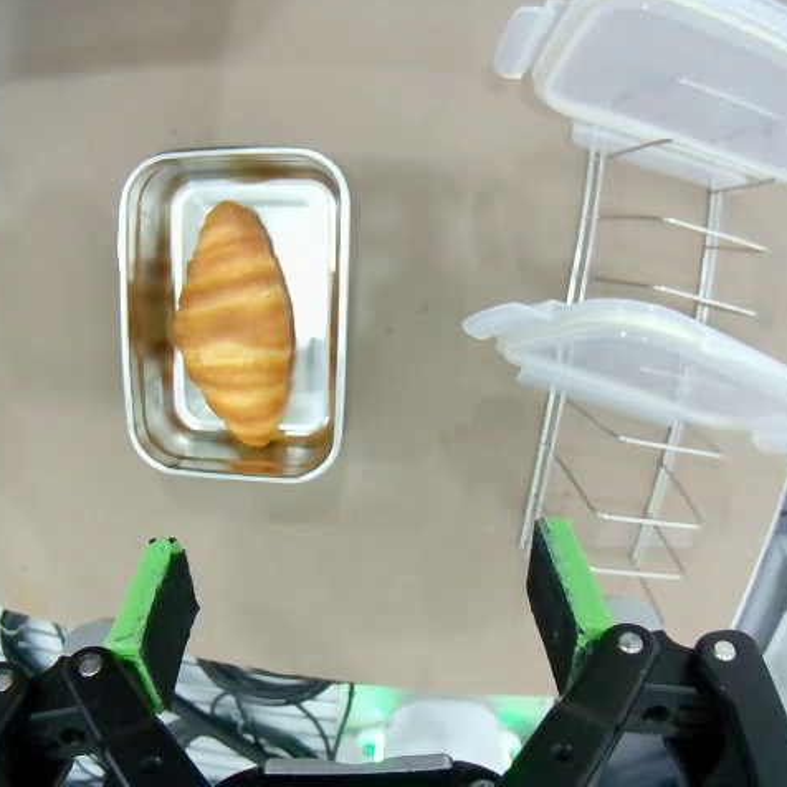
**First claim: the ridged glossy croissant is not nearer the camera than the lid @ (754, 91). Second claim: the lid is not nearer the camera than the ridged glossy croissant. Which is accurate, the first claim or the second claim?**
the first claim

**Imagine wiping the image blank with a sideways stroke beginning at the right border. Does the ridged glossy croissant vanish ahead of the centre point?**
no

**Imagine showing someone this image flipped left-to-right; which object would they see farther left, the lid or the ridged glossy croissant?**
the lid

**In a camera frame with z pointing forward, is the z-offset from the lid to the ridged glossy croissant positive or negative?**
positive

**Trimming one side off the image so that the lid stays in, which side goes, the right or left?**
left

**If you crop this photo a little at a time from the top edge, which of the ridged glossy croissant or the lid gets cut off first?**
the lid

